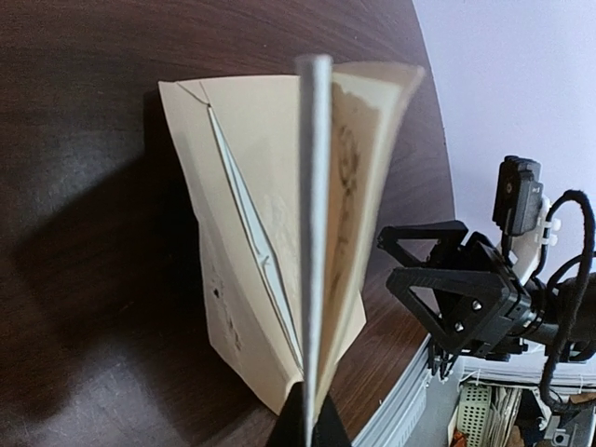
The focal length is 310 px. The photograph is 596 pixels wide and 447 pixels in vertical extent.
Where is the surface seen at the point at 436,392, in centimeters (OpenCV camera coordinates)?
(23.6, 28.9, 48.7)

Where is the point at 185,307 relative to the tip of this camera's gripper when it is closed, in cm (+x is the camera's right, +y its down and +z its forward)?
(-6.0, -1.7, 4.9)

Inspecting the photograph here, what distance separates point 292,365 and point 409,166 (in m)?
0.299

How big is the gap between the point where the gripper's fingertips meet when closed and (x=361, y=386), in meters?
0.213

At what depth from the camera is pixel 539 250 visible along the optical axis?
0.623ft

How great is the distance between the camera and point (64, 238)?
9.8cm

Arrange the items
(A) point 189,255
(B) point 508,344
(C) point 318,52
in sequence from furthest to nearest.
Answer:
(B) point 508,344 → (C) point 318,52 → (A) point 189,255

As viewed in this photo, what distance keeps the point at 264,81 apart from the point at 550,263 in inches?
26.82

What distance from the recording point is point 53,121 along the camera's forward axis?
3.65 inches

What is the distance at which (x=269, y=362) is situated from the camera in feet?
0.593

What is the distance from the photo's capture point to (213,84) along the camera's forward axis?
0.156 metres

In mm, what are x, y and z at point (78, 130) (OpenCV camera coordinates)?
(-95, -42, 102)

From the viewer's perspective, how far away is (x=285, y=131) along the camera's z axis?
0.202 metres

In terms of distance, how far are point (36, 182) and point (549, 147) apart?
2.437 feet

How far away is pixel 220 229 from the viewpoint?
6.24 inches

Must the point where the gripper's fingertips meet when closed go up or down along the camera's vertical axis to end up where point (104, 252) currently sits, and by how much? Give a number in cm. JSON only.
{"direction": "up", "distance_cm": 4.5}

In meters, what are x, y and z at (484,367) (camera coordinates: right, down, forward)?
(0.461, 0.347, 0.673)

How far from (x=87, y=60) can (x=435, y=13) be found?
0.740 meters

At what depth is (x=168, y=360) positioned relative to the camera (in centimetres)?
13.2

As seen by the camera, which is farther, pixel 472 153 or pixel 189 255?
pixel 472 153

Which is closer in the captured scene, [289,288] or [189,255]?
[189,255]

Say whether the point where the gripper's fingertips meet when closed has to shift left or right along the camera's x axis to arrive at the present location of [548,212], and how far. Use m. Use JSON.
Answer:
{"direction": "right", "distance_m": 0.169}

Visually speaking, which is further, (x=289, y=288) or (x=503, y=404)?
(x=503, y=404)

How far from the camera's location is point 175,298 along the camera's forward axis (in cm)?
13.8

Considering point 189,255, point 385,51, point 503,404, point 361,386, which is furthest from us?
point 503,404

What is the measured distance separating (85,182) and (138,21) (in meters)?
0.087

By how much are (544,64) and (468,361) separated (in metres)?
0.729
